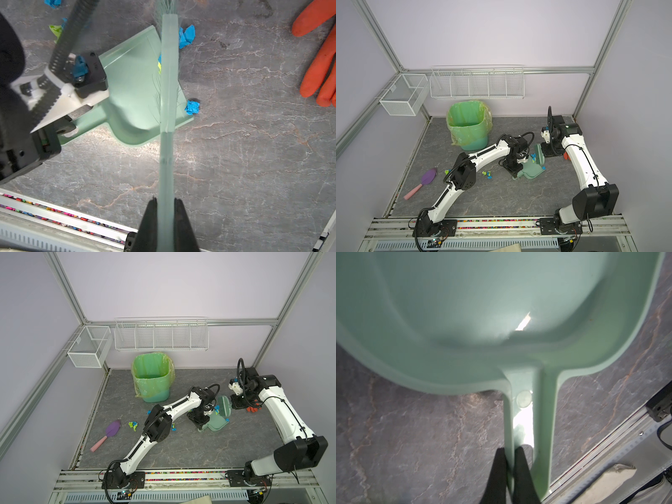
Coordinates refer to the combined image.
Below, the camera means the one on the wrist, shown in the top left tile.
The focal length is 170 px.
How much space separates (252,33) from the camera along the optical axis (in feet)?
0.769

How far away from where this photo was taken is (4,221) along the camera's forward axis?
383mm

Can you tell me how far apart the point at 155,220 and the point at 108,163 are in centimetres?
26.1

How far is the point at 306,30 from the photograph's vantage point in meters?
0.218

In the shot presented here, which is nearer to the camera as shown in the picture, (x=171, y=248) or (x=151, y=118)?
(x=171, y=248)

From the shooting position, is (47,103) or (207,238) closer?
(47,103)

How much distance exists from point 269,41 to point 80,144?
348 millimetres

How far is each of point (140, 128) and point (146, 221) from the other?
0.710ft

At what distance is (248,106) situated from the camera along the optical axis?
10.43 inches

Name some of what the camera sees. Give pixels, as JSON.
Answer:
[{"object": "mint-green brush", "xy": [168, 126]}]

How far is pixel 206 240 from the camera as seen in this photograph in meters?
0.348

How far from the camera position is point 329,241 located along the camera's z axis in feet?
1.242

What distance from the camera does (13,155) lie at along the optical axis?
0.162 meters

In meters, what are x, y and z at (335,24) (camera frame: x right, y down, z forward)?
(0.220, -0.126, 0.219)

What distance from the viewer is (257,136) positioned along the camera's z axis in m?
0.278

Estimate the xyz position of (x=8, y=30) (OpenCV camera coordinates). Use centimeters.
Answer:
(-9.4, -5.3, 9.3)

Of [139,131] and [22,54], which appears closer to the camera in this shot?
[22,54]

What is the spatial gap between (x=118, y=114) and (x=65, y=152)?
13.5cm
